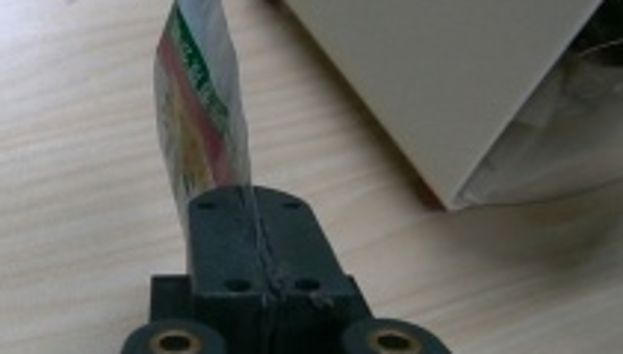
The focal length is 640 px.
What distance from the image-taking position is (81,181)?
0.201 metres

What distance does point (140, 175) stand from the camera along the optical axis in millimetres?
209

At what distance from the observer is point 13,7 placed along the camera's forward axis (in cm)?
24.3

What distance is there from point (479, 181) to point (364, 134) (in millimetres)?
57

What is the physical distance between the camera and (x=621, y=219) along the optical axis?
0.259m

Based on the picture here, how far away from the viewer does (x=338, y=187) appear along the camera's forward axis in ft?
0.756

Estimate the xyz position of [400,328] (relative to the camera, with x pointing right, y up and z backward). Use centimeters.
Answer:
(1.0, -1.8, -7.9)

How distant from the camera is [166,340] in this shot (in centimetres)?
7.3

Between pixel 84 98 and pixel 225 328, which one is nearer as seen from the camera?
pixel 225 328

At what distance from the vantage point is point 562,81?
0.180 m

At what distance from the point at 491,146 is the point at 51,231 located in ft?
0.429

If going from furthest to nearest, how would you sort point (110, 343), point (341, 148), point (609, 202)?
point (609, 202), point (341, 148), point (110, 343)

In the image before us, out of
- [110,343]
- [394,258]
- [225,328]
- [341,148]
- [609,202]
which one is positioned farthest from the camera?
[609,202]

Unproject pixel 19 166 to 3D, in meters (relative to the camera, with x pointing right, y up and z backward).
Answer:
(-0.096, 0.004, -0.198)

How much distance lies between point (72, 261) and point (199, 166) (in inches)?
2.55

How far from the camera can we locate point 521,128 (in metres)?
0.189

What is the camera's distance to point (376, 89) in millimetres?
227

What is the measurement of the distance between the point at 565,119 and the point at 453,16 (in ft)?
0.143

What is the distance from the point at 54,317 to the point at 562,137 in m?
0.158

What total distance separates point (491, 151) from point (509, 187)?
27 millimetres

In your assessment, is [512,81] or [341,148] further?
[341,148]

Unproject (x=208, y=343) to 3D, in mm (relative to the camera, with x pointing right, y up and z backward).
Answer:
(-12, -19, -72)
